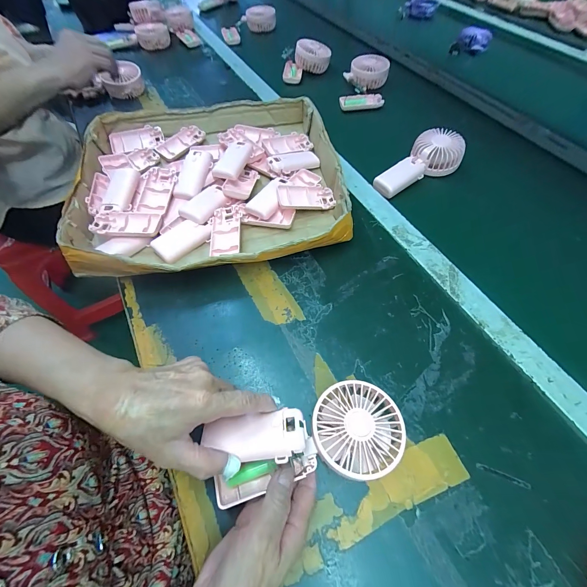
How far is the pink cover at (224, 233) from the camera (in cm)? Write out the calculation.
Edges: (227, 206), (223, 255)
Real span ≈ 7.2 cm
Span in pixels = √((227 - 223)² + (255 - 206)²) = 49 px
Focal length ≈ 290 px
Depth = focal length × real span / span in pixels = 290 × 7.2 / 49 = 42.6 cm
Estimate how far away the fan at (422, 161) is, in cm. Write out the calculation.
Edges: (388, 199), (457, 132)
Real span ≈ 16.7 cm
Span in pixels = √((457 - 388)² + (199 - 132)²) = 96 px
Depth = focal length × real span / span in pixels = 290 × 16.7 / 96 = 50.4 cm
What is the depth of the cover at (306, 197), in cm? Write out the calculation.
Edges: (277, 196), (336, 200)
Real span ≈ 9.3 cm
Span in pixels = √((336 - 277)² + (200 - 196)²) = 59 px
Depth = focal length × real span / span in pixels = 290 × 9.3 / 59 = 45.7 cm
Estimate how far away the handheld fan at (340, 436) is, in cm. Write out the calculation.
Edges: (215, 477), (405, 427)
Real span ≈ 18.4 cm
Span in pixels = √((405 - 215)² + (477 - 427)²) = 196 px
Depth = focal length × real span / span in pixels = 290 × 18.4 / 196 = 27.2 cm
